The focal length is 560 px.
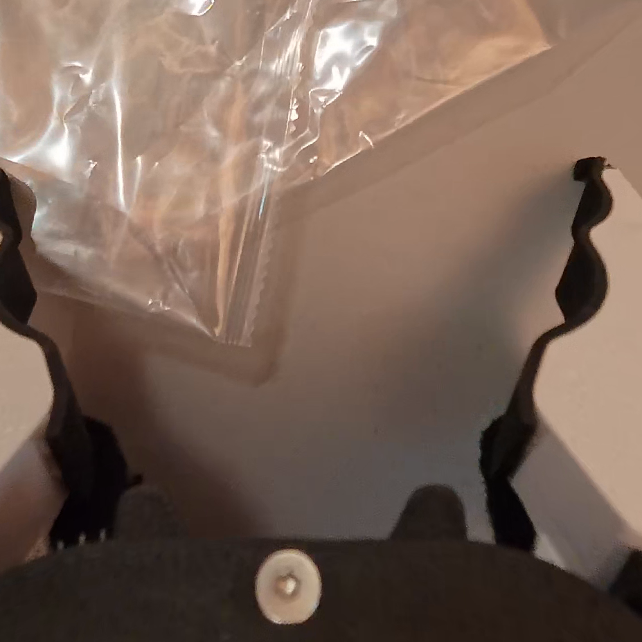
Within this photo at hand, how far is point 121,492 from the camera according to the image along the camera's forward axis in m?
0.139

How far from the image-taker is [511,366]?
14.1 centimetres

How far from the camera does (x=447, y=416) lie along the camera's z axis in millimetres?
141

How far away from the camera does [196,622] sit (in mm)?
53

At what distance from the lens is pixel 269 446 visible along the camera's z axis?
0.460 ft

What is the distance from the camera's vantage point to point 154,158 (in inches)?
4.91

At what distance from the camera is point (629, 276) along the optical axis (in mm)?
94

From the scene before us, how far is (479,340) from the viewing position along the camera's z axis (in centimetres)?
14.1
